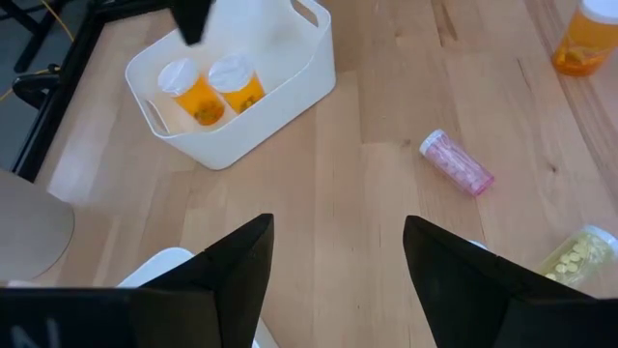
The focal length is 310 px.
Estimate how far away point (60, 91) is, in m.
0.460
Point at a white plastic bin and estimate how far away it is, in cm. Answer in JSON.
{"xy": [258, 28], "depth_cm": 40.2}
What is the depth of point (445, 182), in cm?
27.8
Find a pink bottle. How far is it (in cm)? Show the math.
Location: (440, 150)
Opposite edges: (427, 137), (484, 189)
Size in the image = √((484 − 427)² + (189 − 137)²) = 77 px
Real size ≈ 6.3 cm
Depth = focal length × real size / size in the image = 310 × 6.3 / 77 = 25.4 cm
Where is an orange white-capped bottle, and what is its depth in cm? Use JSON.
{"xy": [589, 43], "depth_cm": 26.3}
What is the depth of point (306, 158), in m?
0.325
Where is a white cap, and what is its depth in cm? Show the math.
Location: (179, 75)
Opposite edges: (163, 91), (193, 61)
Size in the image = √((193 − 163)² + (91 − 61)²) = 42 px
Real size ≈ 4.5 cm
Depth = focal length × real size / size in the image = 310 × 4.5 / 42 = 33.2 cm
